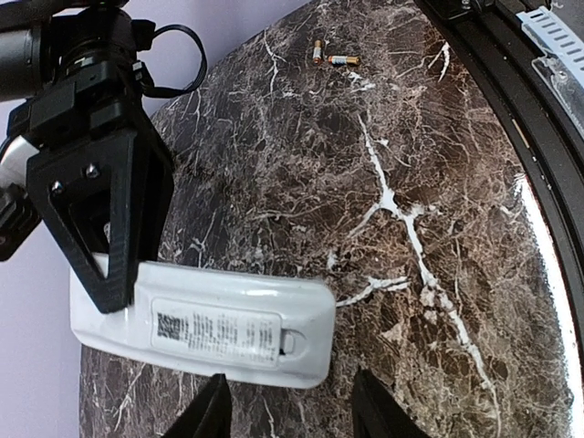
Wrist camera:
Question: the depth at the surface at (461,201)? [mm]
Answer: 205

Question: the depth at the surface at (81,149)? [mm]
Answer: 120

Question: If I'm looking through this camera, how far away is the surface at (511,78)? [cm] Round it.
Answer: 20

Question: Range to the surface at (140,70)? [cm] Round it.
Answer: 17

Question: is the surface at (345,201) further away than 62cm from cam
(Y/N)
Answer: N

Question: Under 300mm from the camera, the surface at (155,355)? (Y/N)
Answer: Y

